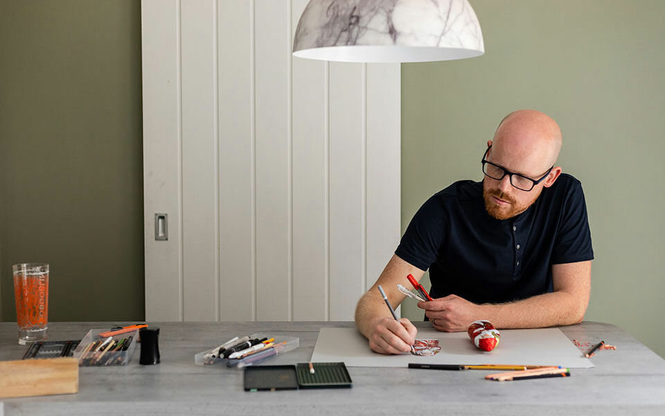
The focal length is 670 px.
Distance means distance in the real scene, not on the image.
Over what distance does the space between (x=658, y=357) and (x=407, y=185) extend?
1478mm

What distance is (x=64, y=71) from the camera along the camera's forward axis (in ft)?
9.72

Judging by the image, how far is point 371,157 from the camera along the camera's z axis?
9.37 feet

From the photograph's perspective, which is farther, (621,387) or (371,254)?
(371,254)

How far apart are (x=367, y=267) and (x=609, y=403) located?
166 centimetres

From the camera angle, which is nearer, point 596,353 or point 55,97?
point 596,353

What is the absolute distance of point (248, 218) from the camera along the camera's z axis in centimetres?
291

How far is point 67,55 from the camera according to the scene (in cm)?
296

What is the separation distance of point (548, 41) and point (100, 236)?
7.04 ft

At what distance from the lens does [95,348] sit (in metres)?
1.58

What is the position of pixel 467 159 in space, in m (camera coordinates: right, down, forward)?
(0.59, -0.21, 2.88)

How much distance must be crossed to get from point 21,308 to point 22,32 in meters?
1.74

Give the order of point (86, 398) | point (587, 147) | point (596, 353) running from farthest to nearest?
point (587, 147), point (596, 353), point (86, 398)

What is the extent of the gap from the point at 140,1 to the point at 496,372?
2259mm

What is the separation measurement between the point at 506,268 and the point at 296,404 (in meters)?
1.07

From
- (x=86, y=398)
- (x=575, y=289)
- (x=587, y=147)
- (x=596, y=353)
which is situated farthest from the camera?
(x=587, y=147)

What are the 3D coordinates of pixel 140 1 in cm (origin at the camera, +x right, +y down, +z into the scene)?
(-85, -91, 294)

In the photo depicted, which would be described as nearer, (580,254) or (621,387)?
(621,387)

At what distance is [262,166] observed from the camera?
9.48 feet

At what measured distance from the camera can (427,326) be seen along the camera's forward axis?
1880 millimetres

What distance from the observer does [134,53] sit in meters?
2.95

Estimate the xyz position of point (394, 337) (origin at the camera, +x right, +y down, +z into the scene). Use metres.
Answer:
(0.15, 0.31, 1.57)

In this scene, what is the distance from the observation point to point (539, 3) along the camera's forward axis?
9.24 ft
